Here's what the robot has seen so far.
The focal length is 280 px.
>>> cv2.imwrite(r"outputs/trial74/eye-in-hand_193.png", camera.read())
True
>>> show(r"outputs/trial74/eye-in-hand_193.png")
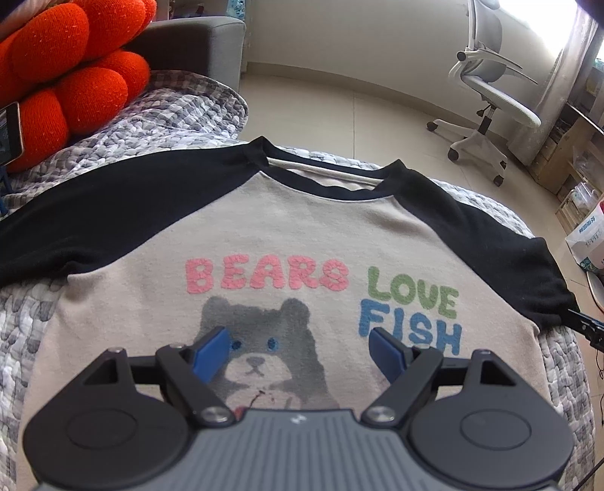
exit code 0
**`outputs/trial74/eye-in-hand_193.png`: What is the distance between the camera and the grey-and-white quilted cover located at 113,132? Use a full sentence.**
The grey-and-white quilted cover located at 113,132 appears at a camera distance of 29.2 centimetres.

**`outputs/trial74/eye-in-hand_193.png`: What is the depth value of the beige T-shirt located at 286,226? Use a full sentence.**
From where the picture was taken, the beige T-shirt located at 286,226 is about 21.6 centimetres away.

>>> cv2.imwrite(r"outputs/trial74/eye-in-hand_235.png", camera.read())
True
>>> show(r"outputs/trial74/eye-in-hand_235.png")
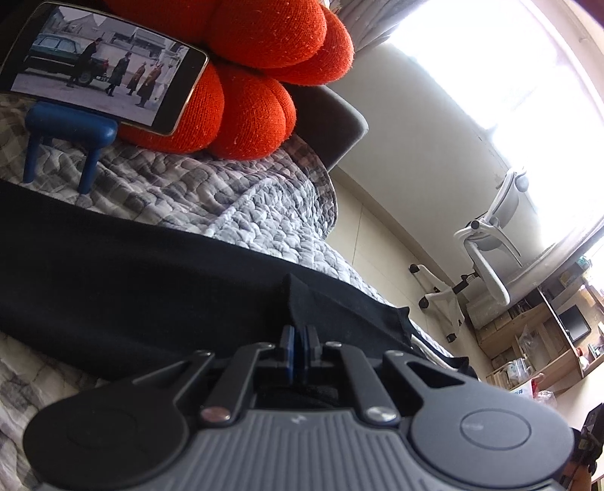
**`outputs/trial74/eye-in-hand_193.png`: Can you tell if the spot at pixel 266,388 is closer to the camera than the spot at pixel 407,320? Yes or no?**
Yes

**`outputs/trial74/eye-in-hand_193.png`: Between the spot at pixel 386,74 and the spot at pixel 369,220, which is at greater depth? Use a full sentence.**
Between the spot at pixel 369,220 and the spot at pixel 386,74, the one that lies farther from the camera is the spot at pixel 386,74.

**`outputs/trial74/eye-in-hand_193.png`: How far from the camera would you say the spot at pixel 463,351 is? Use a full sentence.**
The camera depth at the spot at pixel 463,351 is 17.1 centimetres.

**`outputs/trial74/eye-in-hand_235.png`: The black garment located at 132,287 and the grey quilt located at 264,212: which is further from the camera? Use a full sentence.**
Comparing the black garment located at 132,287 with the grey quilt located at 264,212, the object at greater depth is the grey quilt.

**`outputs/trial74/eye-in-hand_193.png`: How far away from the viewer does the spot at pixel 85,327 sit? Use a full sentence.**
The spot at pixel 85,327 appears at a camera distance of 14.1 centimetres.

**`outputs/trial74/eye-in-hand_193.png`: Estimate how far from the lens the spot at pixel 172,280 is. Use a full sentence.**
The depth of the spot at pixel 172,280 is 17.3 centimetres.

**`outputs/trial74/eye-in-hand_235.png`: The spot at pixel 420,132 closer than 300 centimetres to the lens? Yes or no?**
Yes

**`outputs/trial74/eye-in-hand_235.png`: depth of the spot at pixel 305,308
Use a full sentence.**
The distance from the camera to the spot at pixel 305,308 comes out to 18.0 centimetres.

